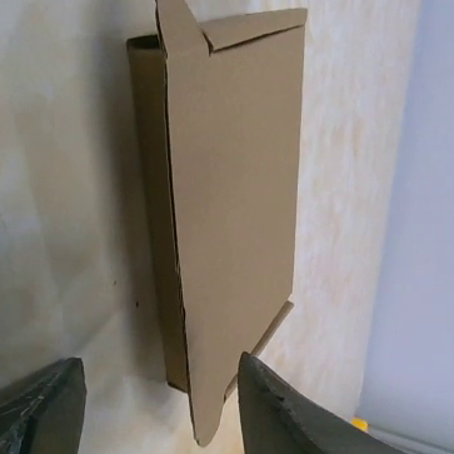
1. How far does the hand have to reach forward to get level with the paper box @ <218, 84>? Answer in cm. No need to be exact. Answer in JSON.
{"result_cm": 6}
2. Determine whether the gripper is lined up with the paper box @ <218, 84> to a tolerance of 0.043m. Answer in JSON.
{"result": false}
